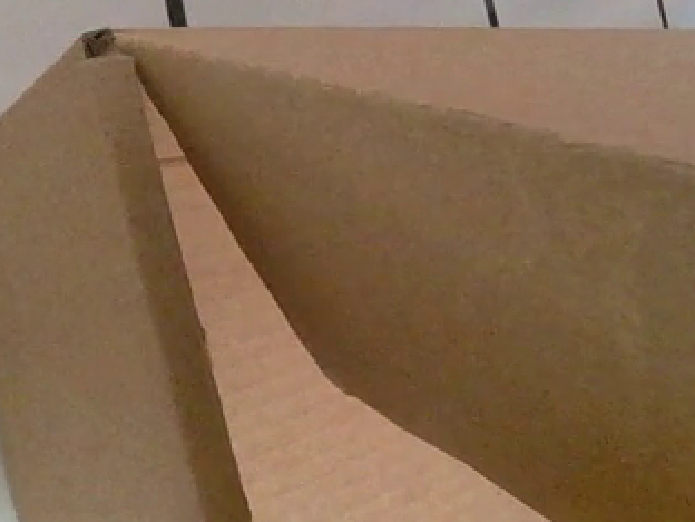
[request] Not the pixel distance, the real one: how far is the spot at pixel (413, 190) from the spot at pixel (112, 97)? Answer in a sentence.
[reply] The spot at pixel (413, 190) and the spot at pixel (112, 97) sit about 3.5 centimeters from each other.
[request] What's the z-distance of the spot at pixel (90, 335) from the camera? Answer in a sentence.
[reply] The estimated depth of the spot at pixel (90, 335) from the camera is 10.2 centimeters.
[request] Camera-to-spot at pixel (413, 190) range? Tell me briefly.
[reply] The spot at pixel (413, 190) sits 8.2 centimeters from the camera.
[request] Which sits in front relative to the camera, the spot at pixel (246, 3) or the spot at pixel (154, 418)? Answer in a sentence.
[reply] Of the two, the spot at pixel (246, 3) and the spot at pixel (154, 418), the one nearest the camera is the spot at pixel (154, 418).
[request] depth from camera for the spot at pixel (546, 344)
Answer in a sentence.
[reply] The distance between the lens and the spot at pixel (546, 344) is 7.9 centimeters.
